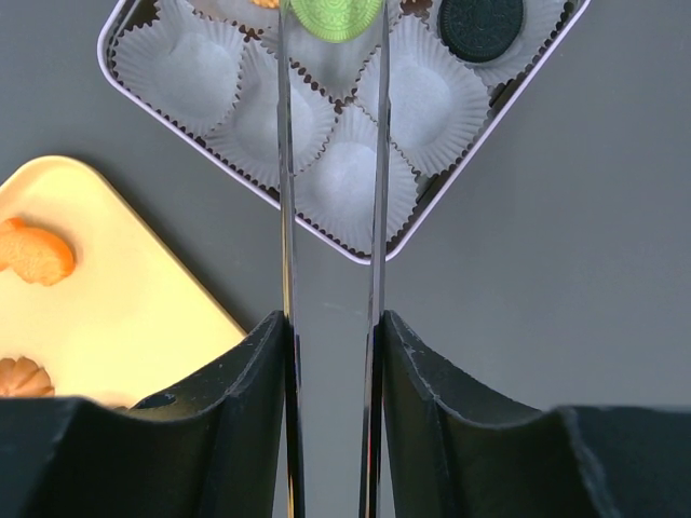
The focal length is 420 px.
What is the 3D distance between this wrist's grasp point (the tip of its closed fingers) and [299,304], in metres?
0.13

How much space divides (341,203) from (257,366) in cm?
17.9

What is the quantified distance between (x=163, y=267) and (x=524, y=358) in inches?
9.81

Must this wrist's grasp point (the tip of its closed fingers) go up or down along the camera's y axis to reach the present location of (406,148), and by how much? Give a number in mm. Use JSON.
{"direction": "up", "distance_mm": 84}

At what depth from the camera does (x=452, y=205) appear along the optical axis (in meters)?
0.27

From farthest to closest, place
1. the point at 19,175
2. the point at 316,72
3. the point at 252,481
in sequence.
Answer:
the point at 19,175 > the point at 316,72 > the point at 252,481

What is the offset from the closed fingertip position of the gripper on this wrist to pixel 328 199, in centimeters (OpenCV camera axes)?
(-0.7, -5.9, 11.2)

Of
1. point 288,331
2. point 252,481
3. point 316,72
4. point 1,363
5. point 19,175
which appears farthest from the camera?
point 1,363

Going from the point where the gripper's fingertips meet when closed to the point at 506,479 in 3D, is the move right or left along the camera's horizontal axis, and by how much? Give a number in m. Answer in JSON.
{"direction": "right", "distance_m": 0.022}

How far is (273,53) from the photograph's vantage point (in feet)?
0.74

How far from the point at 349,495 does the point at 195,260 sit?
20.2 centimetres

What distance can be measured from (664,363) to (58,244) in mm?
407

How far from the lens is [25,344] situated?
284mm

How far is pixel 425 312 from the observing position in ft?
0.93

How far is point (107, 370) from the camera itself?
0.943 feet

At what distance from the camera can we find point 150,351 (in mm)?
285

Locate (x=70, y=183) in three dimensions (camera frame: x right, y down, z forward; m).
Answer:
(-0.173, -0.050, 0.264)

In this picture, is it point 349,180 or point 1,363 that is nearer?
point 349,180

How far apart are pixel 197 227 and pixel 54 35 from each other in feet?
0.46

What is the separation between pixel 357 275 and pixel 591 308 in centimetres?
15.8

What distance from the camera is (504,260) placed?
27.6 cm

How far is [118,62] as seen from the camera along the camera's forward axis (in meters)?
0.21

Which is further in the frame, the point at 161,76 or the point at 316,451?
the point at 316,451

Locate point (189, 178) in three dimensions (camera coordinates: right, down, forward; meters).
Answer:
(-0.098, -0.053, 0.266)

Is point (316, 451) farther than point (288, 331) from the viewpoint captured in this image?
Yes

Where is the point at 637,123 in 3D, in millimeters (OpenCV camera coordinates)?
(181, -86, 259)

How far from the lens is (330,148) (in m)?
0.25
